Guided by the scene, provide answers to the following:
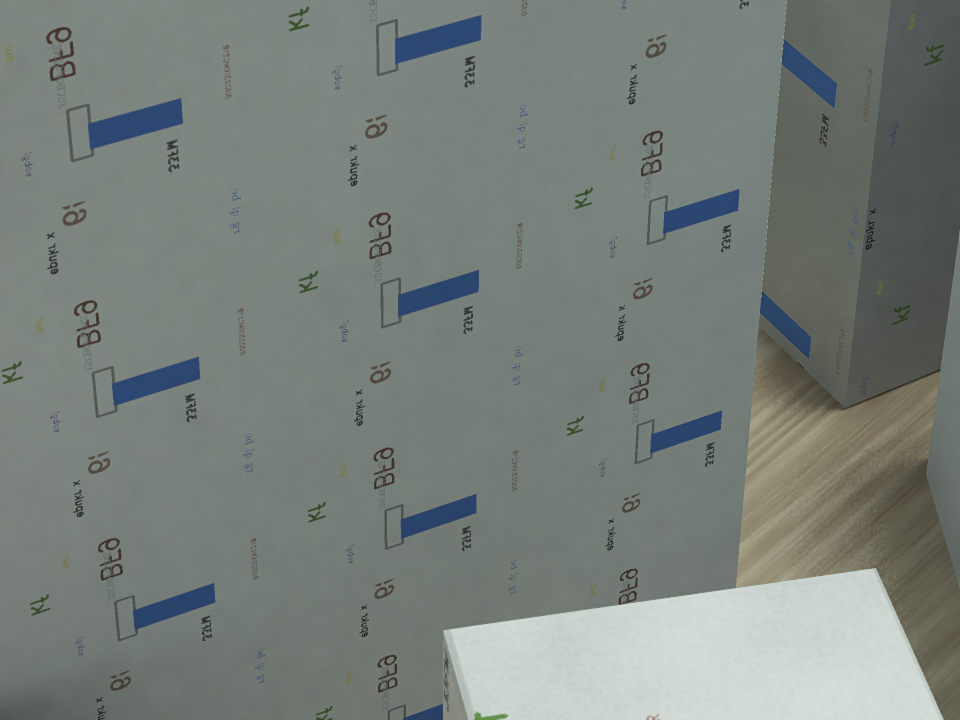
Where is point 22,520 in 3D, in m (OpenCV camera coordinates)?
(-0.075, 0.026, 0.491)

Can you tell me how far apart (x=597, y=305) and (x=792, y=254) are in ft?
0.698

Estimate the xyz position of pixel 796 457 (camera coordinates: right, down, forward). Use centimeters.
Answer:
(7.6, 2.3, 71.9)

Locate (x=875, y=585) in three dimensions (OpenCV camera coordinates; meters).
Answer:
(0.051, 0.029, 0.390)

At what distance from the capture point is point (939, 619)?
678 millimetres

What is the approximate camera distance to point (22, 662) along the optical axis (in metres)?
0.511

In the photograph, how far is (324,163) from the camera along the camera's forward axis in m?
0.477

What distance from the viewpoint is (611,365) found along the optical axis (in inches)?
21.09

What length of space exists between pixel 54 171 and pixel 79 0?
29 mm

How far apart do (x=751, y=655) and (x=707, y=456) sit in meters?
0.184

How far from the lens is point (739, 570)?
689mm

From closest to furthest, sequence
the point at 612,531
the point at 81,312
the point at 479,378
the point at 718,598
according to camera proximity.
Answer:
the point at 718,598 < the point at 81,312 < the point at 479,378 < the point at 612,531

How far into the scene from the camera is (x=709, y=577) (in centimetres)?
58.5

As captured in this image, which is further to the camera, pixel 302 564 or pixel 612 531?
pixel 612 531

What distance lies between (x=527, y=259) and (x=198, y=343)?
0.060 m

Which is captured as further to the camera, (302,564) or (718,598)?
(302,564)

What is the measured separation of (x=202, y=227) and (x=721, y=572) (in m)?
0.157

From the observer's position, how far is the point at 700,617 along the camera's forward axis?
1.264 ft

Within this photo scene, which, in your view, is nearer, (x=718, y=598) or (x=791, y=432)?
(x=718, y=598)

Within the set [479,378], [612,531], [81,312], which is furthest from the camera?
[612,531]

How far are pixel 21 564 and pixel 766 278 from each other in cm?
29.3

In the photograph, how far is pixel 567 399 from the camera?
536mm

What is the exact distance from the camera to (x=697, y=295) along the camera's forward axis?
1.757 feet
